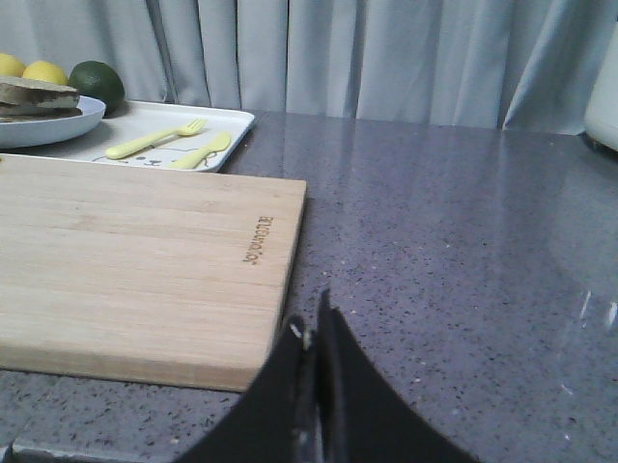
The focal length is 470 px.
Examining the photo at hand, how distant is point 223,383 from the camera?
0.699 feet

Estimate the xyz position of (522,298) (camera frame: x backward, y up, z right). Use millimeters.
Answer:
(-305, -50, 138)

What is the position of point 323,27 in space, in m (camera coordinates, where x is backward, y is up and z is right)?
(-0.722, 0.292, 0.025)

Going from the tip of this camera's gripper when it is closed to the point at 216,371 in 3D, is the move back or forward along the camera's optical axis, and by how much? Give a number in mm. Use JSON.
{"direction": "forward", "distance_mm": 94}

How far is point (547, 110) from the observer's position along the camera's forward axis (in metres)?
0.736

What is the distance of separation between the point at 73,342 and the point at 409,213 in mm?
290

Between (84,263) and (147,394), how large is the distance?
0.100m

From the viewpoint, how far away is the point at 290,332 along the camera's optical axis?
0.102 metres

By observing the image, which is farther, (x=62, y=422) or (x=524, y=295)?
(x=524, y=295)

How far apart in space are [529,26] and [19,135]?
65.8 cm

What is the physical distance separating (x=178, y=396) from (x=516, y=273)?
241 millimetres

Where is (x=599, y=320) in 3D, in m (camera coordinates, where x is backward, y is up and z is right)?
(-0.288, -0.060, 0.176)

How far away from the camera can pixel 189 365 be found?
210 mm

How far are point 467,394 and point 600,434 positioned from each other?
0.184 ft

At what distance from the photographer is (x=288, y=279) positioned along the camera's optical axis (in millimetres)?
284

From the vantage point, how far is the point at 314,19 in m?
0.712

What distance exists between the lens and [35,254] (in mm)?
282

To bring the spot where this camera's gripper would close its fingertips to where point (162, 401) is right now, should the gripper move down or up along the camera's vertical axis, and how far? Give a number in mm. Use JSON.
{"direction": "down", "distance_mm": 47}

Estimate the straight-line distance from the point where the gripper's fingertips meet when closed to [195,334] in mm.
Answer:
124

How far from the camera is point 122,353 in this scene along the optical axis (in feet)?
0.696

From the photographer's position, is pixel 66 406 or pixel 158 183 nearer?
pixel 66 406

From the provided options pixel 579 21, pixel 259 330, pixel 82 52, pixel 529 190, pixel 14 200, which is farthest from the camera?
pixel 82 52

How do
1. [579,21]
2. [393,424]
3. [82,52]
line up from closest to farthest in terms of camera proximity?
[393,424]
[579,21]
[82,52]

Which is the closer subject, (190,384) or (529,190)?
(190,384)

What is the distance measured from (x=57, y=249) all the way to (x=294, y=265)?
5.76 inches

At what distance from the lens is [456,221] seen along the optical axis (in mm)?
411

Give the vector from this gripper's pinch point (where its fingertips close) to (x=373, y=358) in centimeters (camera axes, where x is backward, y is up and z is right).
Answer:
(-12.7, -3.9, 3.1)
